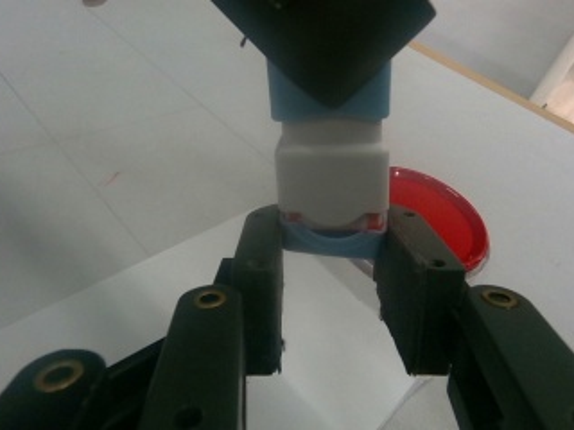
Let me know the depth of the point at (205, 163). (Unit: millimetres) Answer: Roughly 215 millimetres.
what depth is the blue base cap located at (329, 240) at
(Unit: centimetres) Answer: Roughly 9.0 centimetres.
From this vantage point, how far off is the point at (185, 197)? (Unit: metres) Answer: Roughly 0.194 metres.
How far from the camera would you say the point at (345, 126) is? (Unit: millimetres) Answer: Roughly 79 millimetres.
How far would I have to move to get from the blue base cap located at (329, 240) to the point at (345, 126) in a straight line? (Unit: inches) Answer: Roughly 1.0 inches.
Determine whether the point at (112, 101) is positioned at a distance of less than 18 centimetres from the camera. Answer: No.
